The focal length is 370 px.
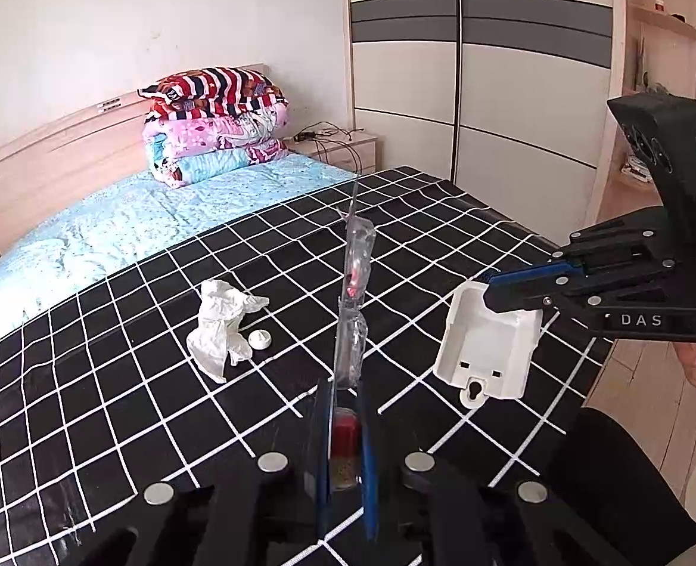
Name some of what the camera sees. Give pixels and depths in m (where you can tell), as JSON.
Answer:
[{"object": "small white cap", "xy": [260, 339], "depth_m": 0.325}, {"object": "crumpled white tissue", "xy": [223, 325], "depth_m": 0.318}, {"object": "black checked cloth", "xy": [106, 370], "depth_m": 0.299}, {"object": "clear pill blister pack", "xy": [355, 305]}, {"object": "light blue sheet", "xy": [124, 227], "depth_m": 1.168}, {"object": "wardrobe", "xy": [464, 42], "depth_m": 1.560}]

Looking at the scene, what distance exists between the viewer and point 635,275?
138 mm

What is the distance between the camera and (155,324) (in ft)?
1.152

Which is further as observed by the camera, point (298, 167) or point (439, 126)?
point (439, 126)

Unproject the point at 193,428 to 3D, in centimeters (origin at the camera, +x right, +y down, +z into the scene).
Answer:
(-12.3, 11.5, 25.6)

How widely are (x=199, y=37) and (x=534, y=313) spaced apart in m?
2.090

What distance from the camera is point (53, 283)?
904mm

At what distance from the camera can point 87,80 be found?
1246 mm

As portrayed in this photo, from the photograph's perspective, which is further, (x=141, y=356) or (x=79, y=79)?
(x=79, y=79)

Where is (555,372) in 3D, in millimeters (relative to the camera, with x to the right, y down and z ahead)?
(194, 81, 294)

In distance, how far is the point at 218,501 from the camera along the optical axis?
0.202ft

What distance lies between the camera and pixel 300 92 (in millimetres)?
2085

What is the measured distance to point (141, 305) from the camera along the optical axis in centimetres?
37.7

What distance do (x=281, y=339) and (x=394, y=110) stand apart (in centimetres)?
216.7

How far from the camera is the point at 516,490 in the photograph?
64 mm

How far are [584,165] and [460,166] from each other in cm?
74.2

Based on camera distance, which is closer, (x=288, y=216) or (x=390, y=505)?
(x=390, y=505)

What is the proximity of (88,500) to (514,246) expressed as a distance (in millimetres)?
552
